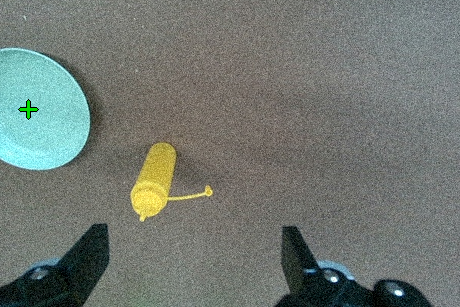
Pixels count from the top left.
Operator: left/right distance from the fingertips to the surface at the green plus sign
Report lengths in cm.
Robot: left 29.6 cm
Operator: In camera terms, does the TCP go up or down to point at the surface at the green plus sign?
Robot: up
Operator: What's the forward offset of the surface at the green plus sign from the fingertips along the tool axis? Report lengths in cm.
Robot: 32.8 cm
